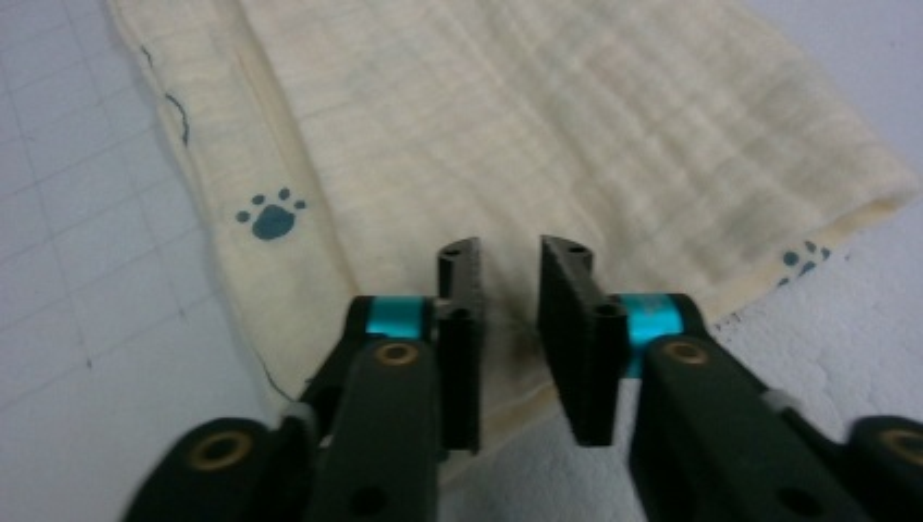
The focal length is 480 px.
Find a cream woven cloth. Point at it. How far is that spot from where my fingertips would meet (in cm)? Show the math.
Where the fingertips would meet: at (498, 288), depth ≈ 11.2 cm
Cream woven cloth: at (388, 127), depth ≈ 13.6 cm
Ahead = object depth − fingertip depth = 13.6 − 11.2 = 2.4 cm
Right of the fingertips ≈ -3.0 cm
Down from the fingertips ≈ -4.5 cm
Straight-line distance = √(ahead² + right² + down²) = √(2.4² + (-3.0)² + (-4.5)²) = 5.9 cm
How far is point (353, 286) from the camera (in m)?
0.118
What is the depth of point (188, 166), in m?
0.134
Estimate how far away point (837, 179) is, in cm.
12.3
